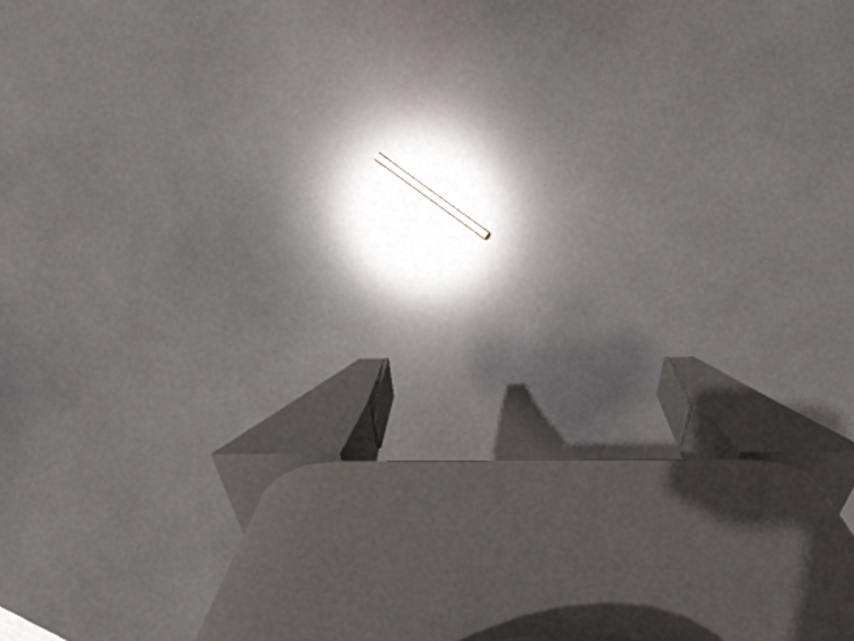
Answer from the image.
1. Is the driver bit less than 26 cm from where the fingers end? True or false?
True
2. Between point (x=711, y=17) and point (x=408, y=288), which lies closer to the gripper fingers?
Point (x=408, y=288)
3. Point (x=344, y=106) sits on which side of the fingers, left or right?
Left
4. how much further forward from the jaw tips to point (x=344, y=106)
Roughly 17 cm
